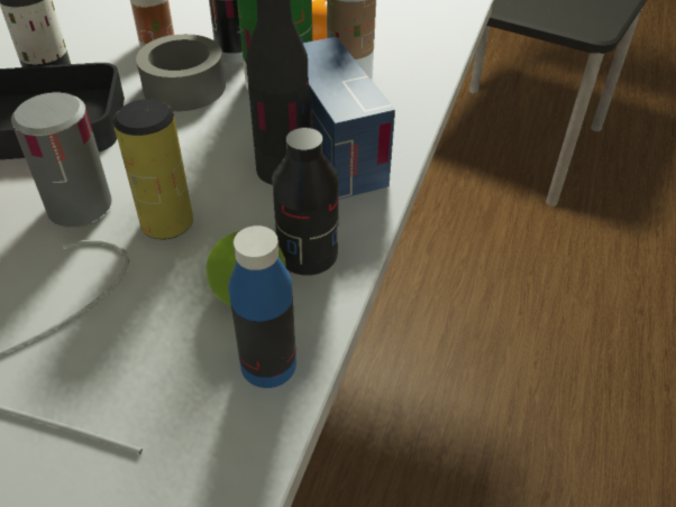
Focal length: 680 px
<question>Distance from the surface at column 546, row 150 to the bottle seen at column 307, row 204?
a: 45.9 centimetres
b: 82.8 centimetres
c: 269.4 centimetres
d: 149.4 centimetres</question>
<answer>d</answer>
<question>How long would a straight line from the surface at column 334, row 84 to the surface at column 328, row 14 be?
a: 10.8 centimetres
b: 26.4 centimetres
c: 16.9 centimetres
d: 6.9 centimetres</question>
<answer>c</answer>
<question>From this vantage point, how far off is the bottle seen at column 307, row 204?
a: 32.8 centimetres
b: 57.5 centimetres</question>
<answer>b</answer>
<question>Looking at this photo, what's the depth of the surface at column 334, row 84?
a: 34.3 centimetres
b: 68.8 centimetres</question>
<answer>b</answer>
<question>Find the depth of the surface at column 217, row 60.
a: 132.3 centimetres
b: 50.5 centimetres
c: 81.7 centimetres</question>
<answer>c</answer>
